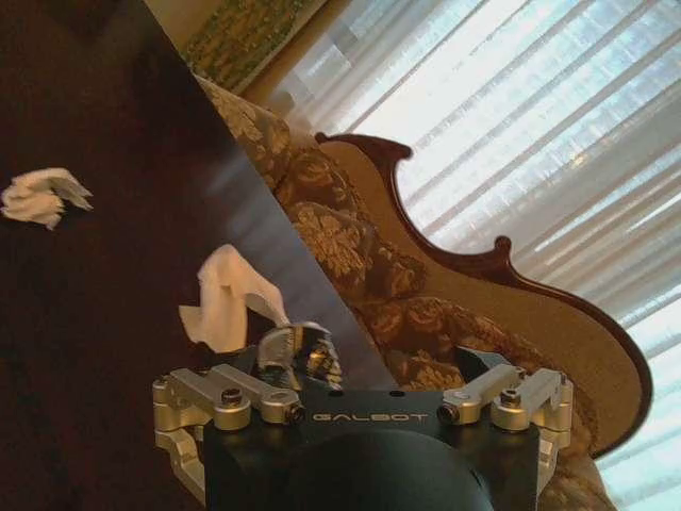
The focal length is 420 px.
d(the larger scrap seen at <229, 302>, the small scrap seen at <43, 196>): 15 centimeters
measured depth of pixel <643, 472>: 193 centimeters
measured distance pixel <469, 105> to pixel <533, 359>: 144 centimeters
